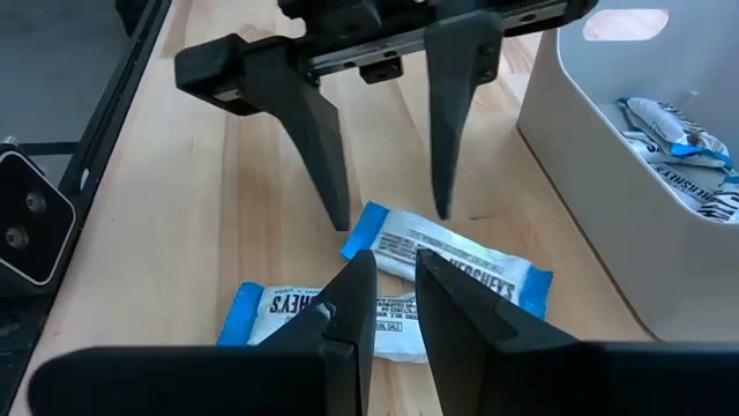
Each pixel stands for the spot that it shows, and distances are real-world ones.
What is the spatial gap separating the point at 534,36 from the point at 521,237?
0.242 meters

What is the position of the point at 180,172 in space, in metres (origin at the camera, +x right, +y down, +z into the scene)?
(-0.105, -0.019, 0.211)

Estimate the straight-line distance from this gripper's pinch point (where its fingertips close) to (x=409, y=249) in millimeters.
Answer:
61

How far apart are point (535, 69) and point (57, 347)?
0.273 meters

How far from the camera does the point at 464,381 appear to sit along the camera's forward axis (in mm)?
72

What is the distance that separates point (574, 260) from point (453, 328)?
0.466 feet

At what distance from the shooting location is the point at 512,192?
21.7cm

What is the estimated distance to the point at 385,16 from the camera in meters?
0.156

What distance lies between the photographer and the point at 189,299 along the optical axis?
0.163 metres

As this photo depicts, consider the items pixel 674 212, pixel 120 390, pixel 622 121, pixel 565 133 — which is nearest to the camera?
pixel 120 390

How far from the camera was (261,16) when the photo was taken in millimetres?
342

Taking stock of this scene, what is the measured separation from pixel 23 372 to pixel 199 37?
26.6 cm

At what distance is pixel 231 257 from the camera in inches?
7.01

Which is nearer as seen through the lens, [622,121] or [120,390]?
[120,390]

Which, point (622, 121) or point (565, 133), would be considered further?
point (622, 121)

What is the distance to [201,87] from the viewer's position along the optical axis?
171 millimetres

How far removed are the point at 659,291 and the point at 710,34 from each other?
19.4 cm

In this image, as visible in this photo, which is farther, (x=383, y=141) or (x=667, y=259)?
(x=383, y=141)

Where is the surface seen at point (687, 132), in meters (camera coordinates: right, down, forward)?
(0.184, -0.043, 0.213)

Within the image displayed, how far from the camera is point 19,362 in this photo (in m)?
0.141

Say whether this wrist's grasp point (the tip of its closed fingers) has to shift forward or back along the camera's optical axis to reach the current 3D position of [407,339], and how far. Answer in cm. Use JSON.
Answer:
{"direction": "forward", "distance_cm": 3.2}

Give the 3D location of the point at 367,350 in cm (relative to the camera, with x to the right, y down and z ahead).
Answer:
(0.0, 2.8, 7.3)

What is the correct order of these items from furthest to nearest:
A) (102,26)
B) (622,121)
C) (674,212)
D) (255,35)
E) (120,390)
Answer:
1. (102,26)
2. (255,35)
3. (622,121)
4. (674,212)
5. (120,390)

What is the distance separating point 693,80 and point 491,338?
0.301m

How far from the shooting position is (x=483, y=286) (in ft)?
0.267

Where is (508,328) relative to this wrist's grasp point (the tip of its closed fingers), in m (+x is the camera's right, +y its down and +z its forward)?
(0.014, 0.002, -0.046)

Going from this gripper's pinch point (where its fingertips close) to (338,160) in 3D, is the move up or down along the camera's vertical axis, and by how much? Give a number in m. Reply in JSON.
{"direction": "up", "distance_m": 0.041}
